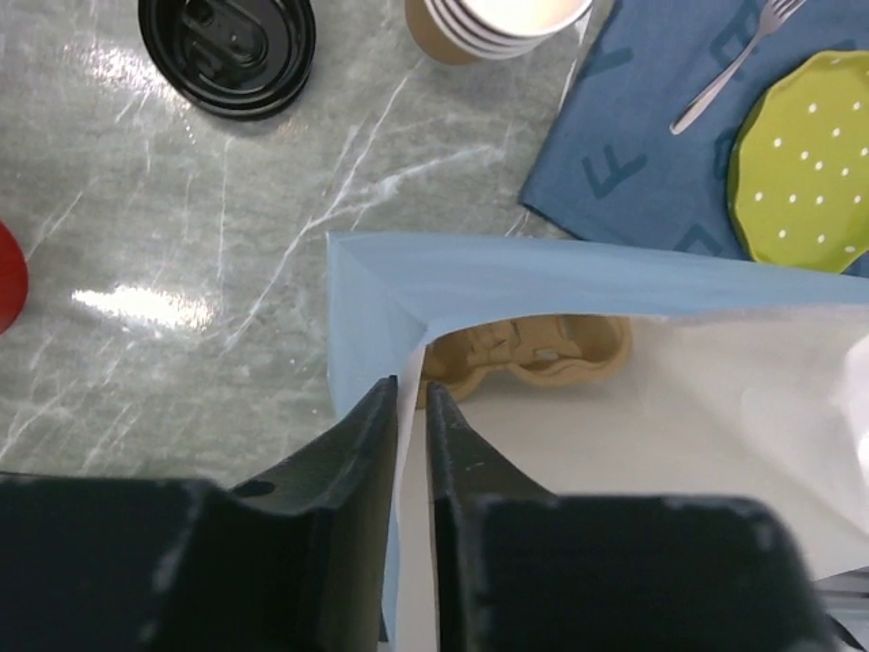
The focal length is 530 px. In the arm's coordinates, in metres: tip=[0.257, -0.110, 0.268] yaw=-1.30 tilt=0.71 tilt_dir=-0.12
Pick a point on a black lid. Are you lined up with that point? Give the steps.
Black lid: pixel (236, 57)
Going straight down, the gripper lands at: (316, 274)
Offset right in the image ≈ -0.045 m
Offset up in the image ≈ 0.132 m
Image right, in the arm's axes = (cos(yaw), sin(yaw)) = (cos(-1.30), sin(-1.30)) = (0.267, -0.964)
Image up, in the arm's axes = (-sin(yaw), cos(yaw)) = (0.964, 0.267)
Move = offset right × image right + offset up × image up = -0.045 × (0.267, -0.964) + 0.132 × (0.964, 0.267) = (0.115, 0.079) m
Target = tip + move = (0.257, -0.110) + (0.115, 0.079) = (0.372, -0.031) m
Distance to move = √(0.115² + 0.079²) = 0.140 m
Lined up (within 0.02 m)? 0.140 ≥ 0.02, so no
